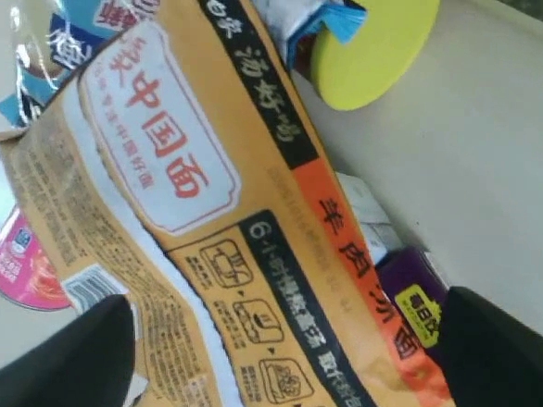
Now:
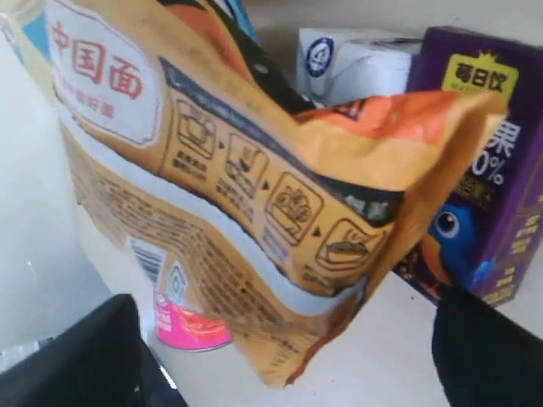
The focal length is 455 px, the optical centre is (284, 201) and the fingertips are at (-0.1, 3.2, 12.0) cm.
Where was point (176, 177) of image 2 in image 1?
[182, 268]
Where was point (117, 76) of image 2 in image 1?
[179, 168]
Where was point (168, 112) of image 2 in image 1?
[204, 233]
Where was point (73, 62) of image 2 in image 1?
[148, 123]
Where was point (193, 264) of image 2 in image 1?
[153, 326]
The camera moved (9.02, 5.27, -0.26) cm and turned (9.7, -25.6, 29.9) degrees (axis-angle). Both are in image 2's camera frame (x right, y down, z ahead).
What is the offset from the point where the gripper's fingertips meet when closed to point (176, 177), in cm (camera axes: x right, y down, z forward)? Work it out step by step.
Match in image 1: (182, 268)
Lens distortion: small
With the camera's turn undone = (182, 268) rotated by (-9.7, 25.6, -29.9) degrees = (452, 340)
Shift in x = 452 - 176 = 276 px
Pixels from centre = 452 - 284 = 168 px
Depth = (focal length * move right - pixels from centre * move ahead) / shift = (455 * 9.02 - 168 * (-0.26)) / 276 = (4104.1 - (-43.68)) / 276 = 4147.78 / 276 = 15.0 cm
Right of the camera = (x - centre x) * depth / focal length = (176 - 284) * 15.0 / 455 = -3.6 cm
Down from the camera = (y - centre y) * depth / focal length = (177 - 201) * 15.0 / 455 = -0.8 cm
Offset = (right, down, depth) - fingertips = (-3.6, -0.8, 15.0) - (-0.1, 3.2, 12.0) = (-3.5, -4.0, 3.0) cm
Would closing now pinch that exact spot? no
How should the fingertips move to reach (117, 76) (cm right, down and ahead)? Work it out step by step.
Match in image 1: (179, 168)
Lens distortion: small
With the camera's turn undone = (179, 168) rotated by (-9.7, 25.6, -29.9) degrees = (395, 247)
Shift in x = 395 - 117 = 278 px
Pixels from centre = 395 - 284 = 111 px
Depth = (focal length * move right - pixels from centre * move ahead) / shift = (455 * 9.02 - 111 * (-0.26)) / 278 = (4104.1 - (-28.86)) / 278 = 4132.96 / 278 = 14.9 cm
Right of the camera = (x - centre x) * depth / focal length = (117 - 284) * 14.9 / 455 = -5.5 cm
Down from the camera = (y - centre y) * depth / focal length = (76 - 201) * 14.9 / 455 = -4.1 cm
Offset = (right, down, depth) - fingertips = (-5.5, -4.1, 14.9) - (-0.1, 3.2, 12.0) = (-5.4, -7.3, 2.9) cm
Would closing now pinch that exact spot? no
